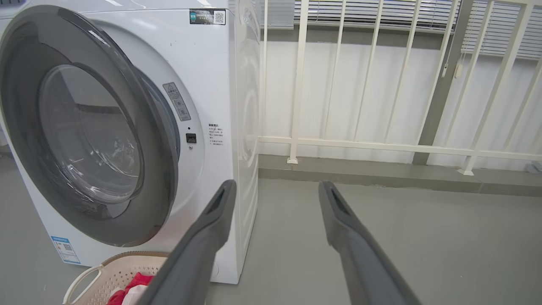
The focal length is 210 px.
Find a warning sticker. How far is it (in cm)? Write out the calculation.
Location: (170, 87)
Opposite edges: (168, 83), (187, 120)
Apparent size = sqrt((187 - 168)^2 + (120 - 83)^2) = 42 px
Physical size: about 8.1 cm
Depth = focal length * physical size / apparent size = 210 * 8.1 / 42 = 40.5 cm
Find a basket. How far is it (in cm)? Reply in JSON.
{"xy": [119, 268], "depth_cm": 52.8}
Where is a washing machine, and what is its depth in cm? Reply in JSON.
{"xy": [130, 72], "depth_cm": 31.8}
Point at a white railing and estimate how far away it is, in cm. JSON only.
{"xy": [473, 153], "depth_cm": 117.4}
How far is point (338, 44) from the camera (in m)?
1.078
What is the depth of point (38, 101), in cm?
43.0
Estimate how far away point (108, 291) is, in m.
0.501
